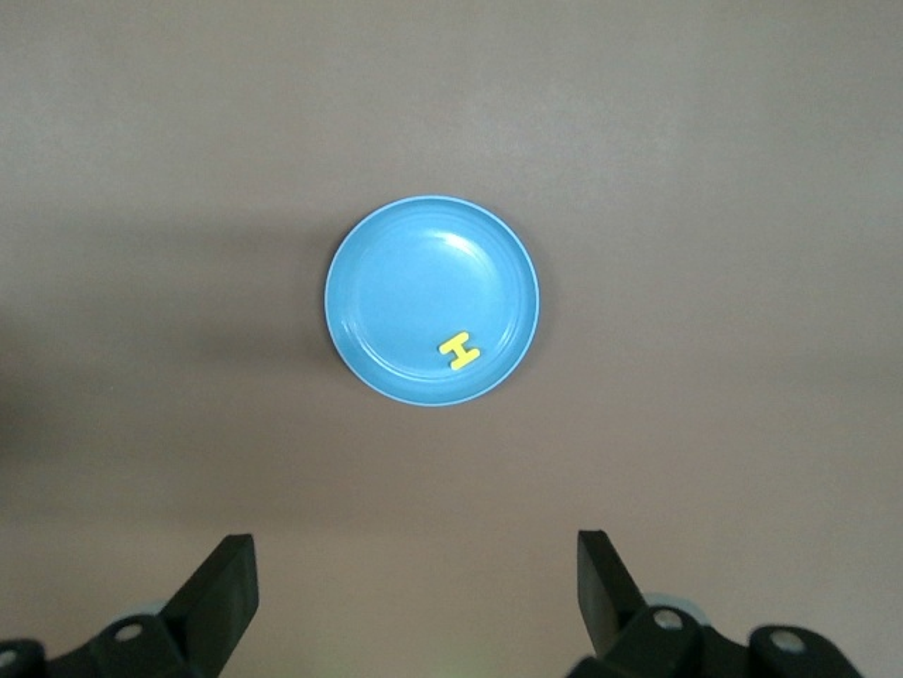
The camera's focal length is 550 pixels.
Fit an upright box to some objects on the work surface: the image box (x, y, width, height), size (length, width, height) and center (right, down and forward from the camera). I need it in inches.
blue plate: [325, 196, 214, 209]; [7.6, 7.5, 0.8]; [-0.7, -1.3, 20.4] in

